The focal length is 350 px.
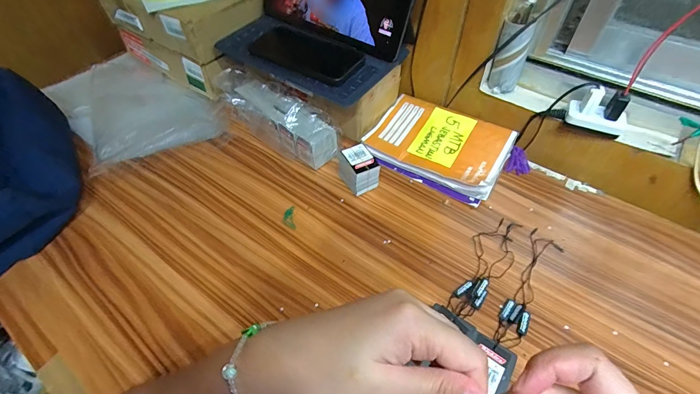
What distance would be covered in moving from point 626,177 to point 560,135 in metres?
0.108

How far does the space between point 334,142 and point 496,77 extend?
10.36 inches

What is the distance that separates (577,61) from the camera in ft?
1.696

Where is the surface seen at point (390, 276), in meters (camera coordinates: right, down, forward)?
(0.050, 0.097, 0.436)

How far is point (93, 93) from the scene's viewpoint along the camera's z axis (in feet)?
2.149

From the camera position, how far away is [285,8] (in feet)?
1.928

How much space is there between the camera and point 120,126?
20.48 inches

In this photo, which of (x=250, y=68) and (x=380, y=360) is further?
(x=250, y=68)

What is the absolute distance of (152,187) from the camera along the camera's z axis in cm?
52.7

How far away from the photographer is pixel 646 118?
19.44 inches

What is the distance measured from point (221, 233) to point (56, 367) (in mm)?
217

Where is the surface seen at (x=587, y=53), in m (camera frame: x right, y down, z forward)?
(0.339, -0.204, 0.503)

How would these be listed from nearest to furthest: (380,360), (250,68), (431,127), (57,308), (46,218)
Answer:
1. (380,360)
2. (57,308)
3. (46,218)
4. (431,127)
5. (250,68)

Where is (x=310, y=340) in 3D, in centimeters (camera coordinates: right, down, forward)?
(-2.0, 7.4, 18.2)

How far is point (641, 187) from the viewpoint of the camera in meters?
0.499

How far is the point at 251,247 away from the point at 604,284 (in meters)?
0.441

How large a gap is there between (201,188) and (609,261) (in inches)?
22.01

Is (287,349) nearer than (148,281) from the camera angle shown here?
Yes

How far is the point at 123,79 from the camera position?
0.689 m

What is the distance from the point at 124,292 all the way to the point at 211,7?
17.36 inches

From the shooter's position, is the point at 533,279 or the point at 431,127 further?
the point at 431,127

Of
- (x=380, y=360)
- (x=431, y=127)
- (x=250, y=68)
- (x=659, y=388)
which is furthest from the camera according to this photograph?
(x=250, y=68)

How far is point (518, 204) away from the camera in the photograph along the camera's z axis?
501mm
